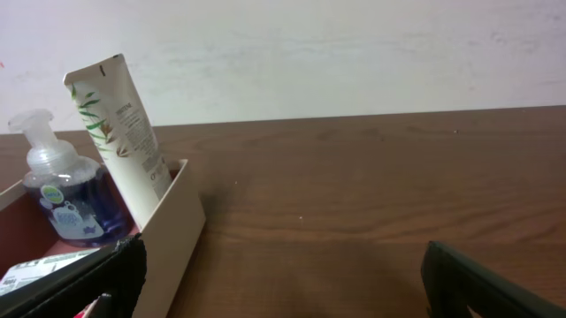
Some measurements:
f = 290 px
Input: I need the approach-axis distance from the fingertips to the white tube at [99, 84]. I need it in centimeters.
Output: 15.7 centimeters
Input: sideways and vertical correction to aim the gripper at the white tube in centimeters?
Output: 14.5 centimeters to the left, then 3.0 centimeters up
